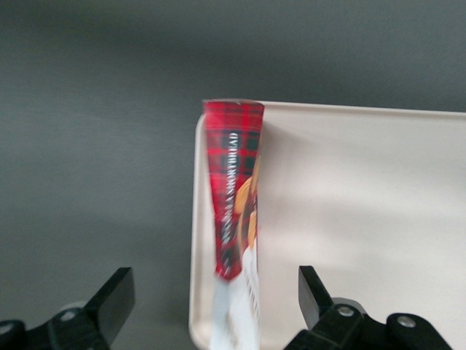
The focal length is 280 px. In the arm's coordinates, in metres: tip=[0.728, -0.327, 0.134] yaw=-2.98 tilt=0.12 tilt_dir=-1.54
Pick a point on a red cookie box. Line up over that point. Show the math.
Red cookie box: pixel (235, 219)
Where the gripper would land: (216, 254)
Gap right in the picture ~ 0.013 m
Gap up in the picture ~ 0.024 m
Picture right, in the arm's axes = (cos(yaw), sin(yaw)) = (cos(-2.98), sin(-2.98)) = (-0.987, -0.161)
Picture up, in the arm's axes = (-sin(yaw), cos(yaw)) = (0.161, -0.987)
Move = gap right * picture right + gap up * picture up = 0.013 * (-0.987, -0.161) + 0.024 * (0.161, -0.987) = (-0.009, -0.026) m
Goal = tip + move = (0.728, -0.327) + (-0.009, -0.026) = (0.719, -0.353) m
Distance to move = sqrt((-0.009)**2 + (-0.026)**2) = 0.028 m
Lined up already (within 0.02 m)? 0.028 >= 0.02, so no
